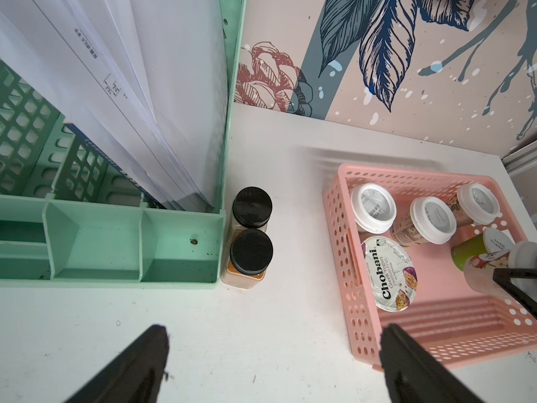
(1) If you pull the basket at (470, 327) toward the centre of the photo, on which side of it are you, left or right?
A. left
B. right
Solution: A.
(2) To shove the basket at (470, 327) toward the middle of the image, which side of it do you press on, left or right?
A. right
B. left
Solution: A.
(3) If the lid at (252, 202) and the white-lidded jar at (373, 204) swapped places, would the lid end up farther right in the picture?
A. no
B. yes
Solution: B.
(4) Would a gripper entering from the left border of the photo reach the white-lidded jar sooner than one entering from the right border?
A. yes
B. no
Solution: B.
